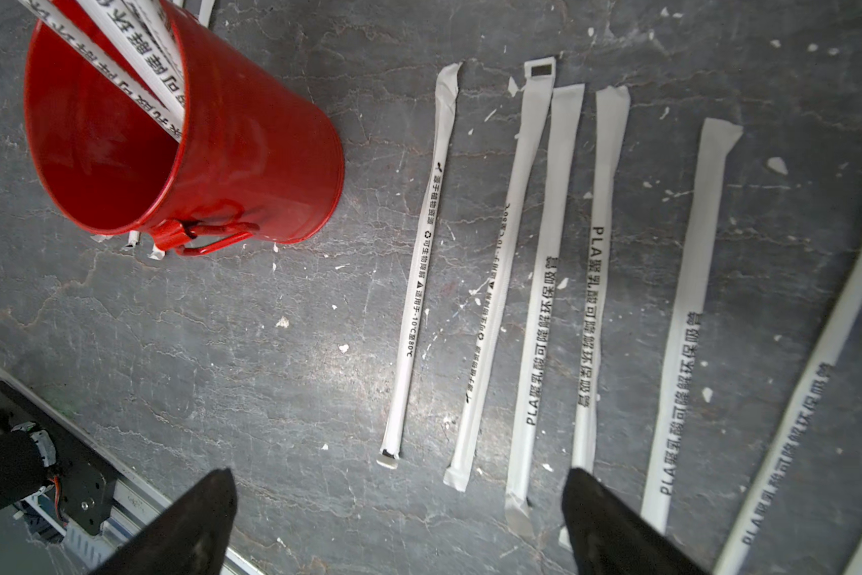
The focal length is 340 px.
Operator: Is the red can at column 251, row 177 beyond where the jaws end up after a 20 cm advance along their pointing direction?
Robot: nope
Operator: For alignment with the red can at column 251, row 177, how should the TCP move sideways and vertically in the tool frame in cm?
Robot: 7.0 cm to the left, 6.2 cm up
